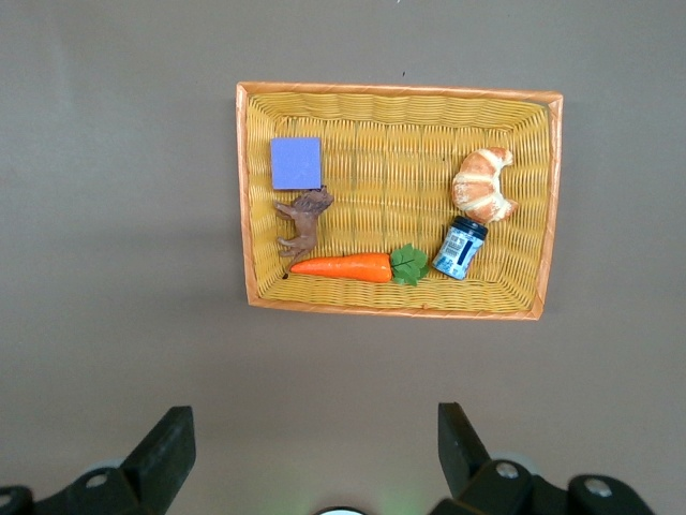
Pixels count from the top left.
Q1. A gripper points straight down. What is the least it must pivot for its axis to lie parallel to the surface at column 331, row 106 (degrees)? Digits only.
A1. 21

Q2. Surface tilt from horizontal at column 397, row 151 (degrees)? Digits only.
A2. 1

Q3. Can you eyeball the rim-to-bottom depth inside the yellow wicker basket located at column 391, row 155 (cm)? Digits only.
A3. 6.7

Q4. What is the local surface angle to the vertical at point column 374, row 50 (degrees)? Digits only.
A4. 90

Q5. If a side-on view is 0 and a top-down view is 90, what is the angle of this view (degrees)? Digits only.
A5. 79

